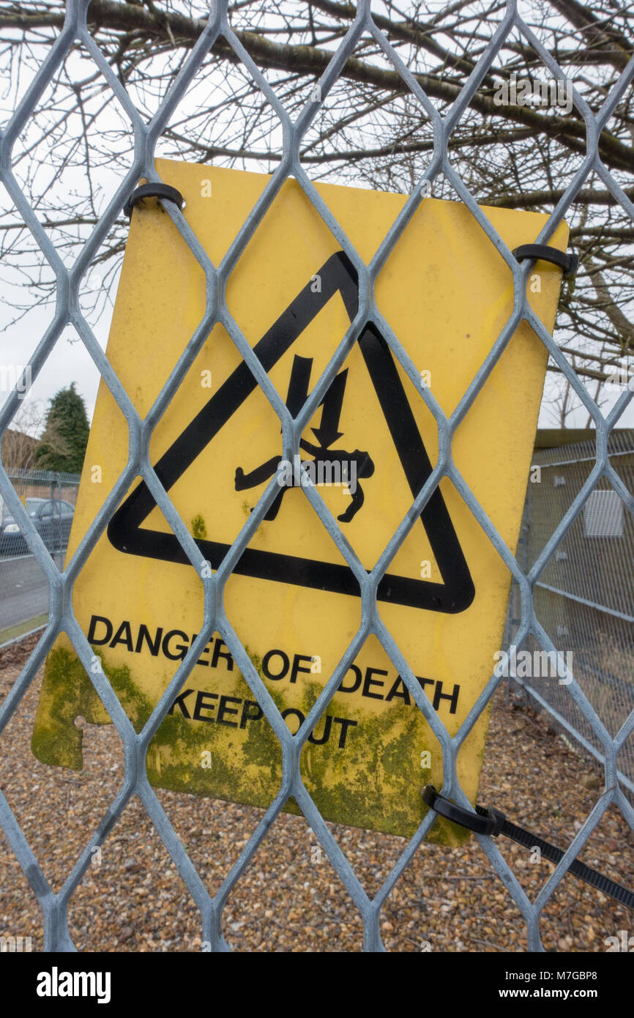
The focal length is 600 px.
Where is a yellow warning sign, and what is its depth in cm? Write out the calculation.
Pixel: (292, 537)
Edge pixels: (256, 801), (358, 190)
Apparent size = √((358 − 256)² + (801 − 190)²) = 619 px
True size ≈ 30.0 cm
Distance = focal length × true size / apparent size = 600 × 30.0 / 619 = 29.1 cm
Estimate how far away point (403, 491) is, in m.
0.287
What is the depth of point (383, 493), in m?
0.287
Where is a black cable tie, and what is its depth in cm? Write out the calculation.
Pixel: (550, 256)
Edge pixels: (516, 247), (578, 266)
Apparent size = √((578 − 516)² + (266 − 247)²) = 65 px
True size ≈ 3.0 cm
Distance = focal length × true size / apparent size = 600 × 3.0 / 65 = 27.7 cm
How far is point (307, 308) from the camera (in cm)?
29.2
